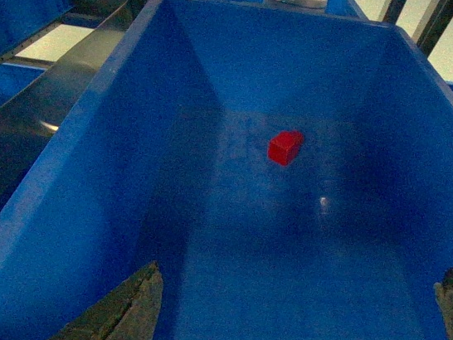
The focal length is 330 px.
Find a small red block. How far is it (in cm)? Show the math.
Position in the image: (285, 148)
Opposite edges: (276, 162), (292, 130)
Apparent size = sqrt((292 - 276)^2 + (162 - 130)^2) = 36 px
Actual size ≈ 5.5 cm
Depth = focal length * actual size / apparent size = 330 * 5.5 / 36 = 50.4 cm
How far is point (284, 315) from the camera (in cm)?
34.4
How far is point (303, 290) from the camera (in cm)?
36.6
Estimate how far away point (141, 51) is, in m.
0.355
